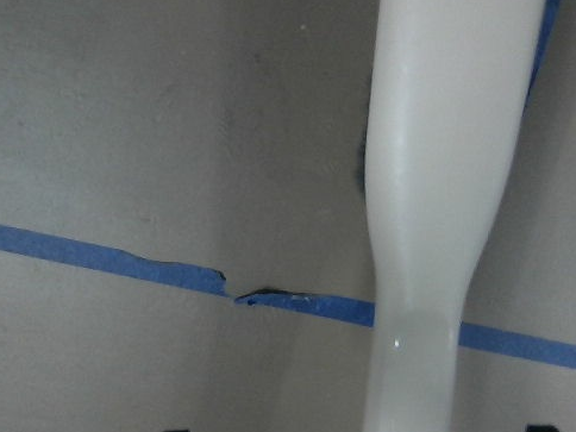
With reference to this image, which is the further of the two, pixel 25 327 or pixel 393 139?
pixel 25 327

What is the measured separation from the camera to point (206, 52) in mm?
186

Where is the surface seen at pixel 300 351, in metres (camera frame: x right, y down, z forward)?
(0.005, 0.053, 0.214)

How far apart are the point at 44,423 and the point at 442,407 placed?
0.553 ft

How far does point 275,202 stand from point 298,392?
7.9 cm

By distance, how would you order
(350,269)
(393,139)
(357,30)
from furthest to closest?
(350,269) > (357,30) > (393,139)

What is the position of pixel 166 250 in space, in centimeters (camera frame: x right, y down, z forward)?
(-4.5, 1.3, 20.6)

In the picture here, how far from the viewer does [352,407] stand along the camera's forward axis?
0.219 metres

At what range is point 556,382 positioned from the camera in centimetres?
21.0

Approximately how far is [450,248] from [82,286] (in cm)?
14.1

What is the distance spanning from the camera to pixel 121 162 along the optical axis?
19.8 cm

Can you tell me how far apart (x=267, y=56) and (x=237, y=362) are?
0.116 metres

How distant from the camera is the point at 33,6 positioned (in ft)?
0.611

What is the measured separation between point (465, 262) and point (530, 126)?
6.9 cm

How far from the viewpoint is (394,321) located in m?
0.144

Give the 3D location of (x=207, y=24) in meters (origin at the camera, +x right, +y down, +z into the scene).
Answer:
(-0.026, -0.063, 0.184)

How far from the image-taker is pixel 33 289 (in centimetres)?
21.4

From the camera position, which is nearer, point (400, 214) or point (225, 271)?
point (400, 214)

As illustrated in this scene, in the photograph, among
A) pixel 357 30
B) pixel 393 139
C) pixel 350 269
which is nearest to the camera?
pixel 393 139

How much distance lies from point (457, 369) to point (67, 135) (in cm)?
16.9

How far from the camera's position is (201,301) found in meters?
0.211

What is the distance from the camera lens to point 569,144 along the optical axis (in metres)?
0.185

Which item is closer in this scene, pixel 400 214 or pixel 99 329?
pixel 400 214
